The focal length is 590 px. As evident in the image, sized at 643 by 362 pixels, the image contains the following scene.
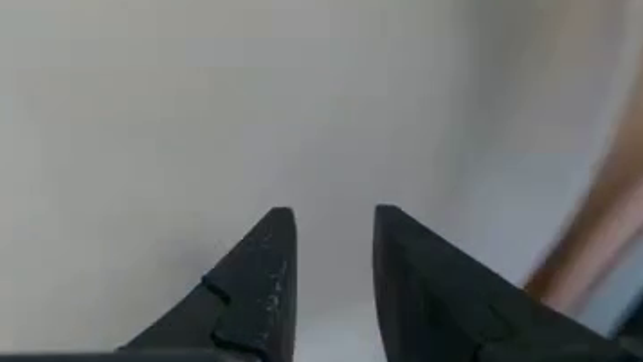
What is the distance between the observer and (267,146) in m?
0.13

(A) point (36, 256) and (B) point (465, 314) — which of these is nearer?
(B) point (465, 314)

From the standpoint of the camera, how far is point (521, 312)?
6.9 cm

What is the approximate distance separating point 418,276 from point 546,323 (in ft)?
0.06

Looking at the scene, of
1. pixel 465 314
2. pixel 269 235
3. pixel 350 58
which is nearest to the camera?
pixel 465 314

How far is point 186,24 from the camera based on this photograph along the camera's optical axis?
11.7cm

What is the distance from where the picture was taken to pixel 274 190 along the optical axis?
129 millimetres

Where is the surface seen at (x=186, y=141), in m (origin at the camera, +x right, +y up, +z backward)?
(-0.029, 0.009, -0.125)

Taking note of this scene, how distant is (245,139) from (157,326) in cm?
6.7

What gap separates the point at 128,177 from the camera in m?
0.13

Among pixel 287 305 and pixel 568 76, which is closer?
pixel 287 305

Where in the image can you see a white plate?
(58, 24)

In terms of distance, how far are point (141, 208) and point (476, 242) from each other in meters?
0.07

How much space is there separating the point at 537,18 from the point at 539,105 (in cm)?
1.8

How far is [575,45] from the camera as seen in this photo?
122 millimetres

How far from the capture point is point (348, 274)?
0.437 feet

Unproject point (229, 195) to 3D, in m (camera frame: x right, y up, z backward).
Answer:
(-0.020, -0.003, -0.128)

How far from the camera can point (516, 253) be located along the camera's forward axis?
0.13 m
